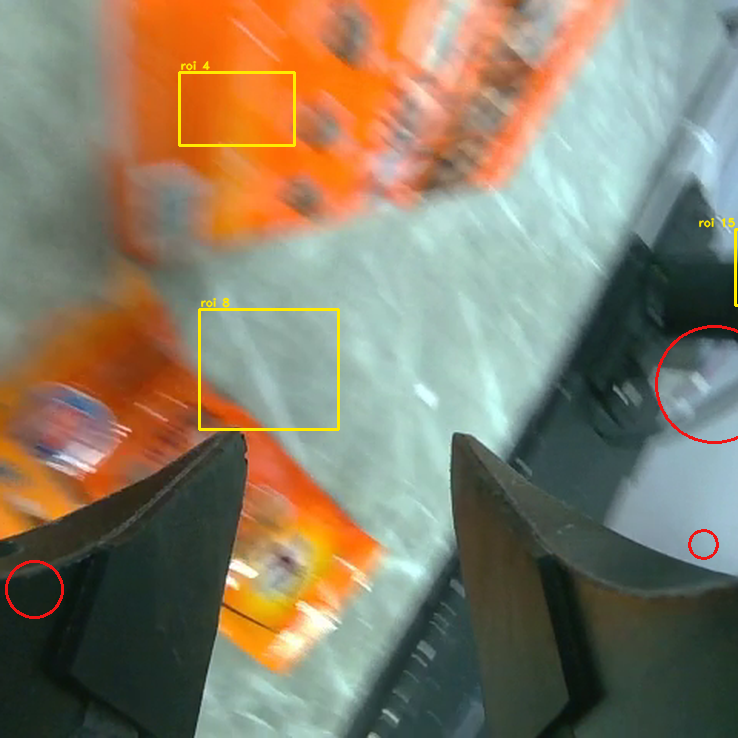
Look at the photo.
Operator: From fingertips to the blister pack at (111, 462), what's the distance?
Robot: 9.1cm
